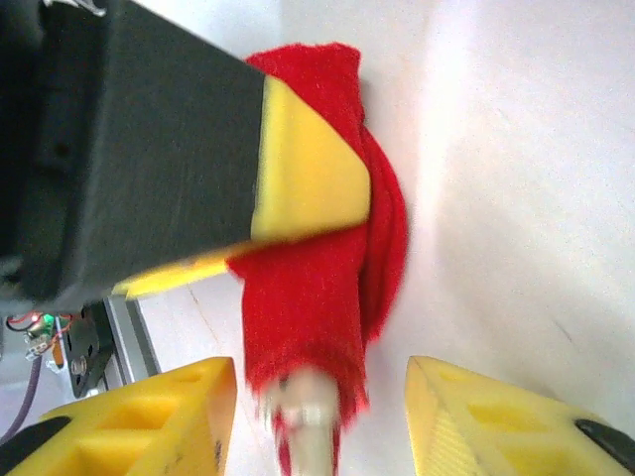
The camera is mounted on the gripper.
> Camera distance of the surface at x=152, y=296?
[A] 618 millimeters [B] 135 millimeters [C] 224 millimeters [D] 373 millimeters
C
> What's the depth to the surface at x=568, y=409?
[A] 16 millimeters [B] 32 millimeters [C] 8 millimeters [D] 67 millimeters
D
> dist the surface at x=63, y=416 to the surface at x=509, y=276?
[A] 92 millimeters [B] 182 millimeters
A
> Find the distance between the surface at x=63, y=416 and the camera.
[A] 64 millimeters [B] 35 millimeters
A
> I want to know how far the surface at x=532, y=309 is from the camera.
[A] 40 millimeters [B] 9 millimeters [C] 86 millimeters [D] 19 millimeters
C
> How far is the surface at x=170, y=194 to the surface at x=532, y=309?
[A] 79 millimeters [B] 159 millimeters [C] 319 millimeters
A
